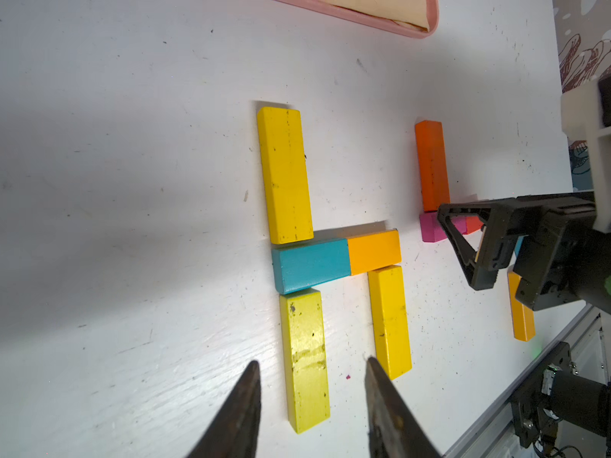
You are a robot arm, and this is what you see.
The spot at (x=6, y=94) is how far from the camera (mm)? The spot at (x=6, y=94) sits about 126 millimetres away.
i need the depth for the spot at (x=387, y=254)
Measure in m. The spot at (x=387, y=254) sits about 0.228 metres away.
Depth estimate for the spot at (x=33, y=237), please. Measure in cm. The depth is 13.0 centimetres.
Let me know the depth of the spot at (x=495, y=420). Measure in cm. Looks like 33.2 centimetres.
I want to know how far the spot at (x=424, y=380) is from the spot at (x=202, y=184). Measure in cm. I'd say 27.9 centimetres.
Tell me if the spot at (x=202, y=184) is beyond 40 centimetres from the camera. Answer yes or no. no
